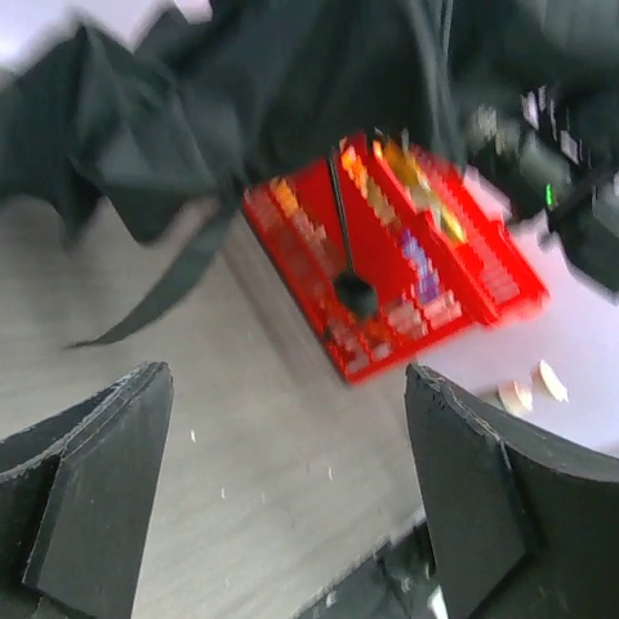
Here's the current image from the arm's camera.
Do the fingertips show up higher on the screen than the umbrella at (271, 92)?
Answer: no
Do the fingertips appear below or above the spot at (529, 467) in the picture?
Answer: above
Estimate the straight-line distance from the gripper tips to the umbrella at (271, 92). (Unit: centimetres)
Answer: 20.4 centimeters
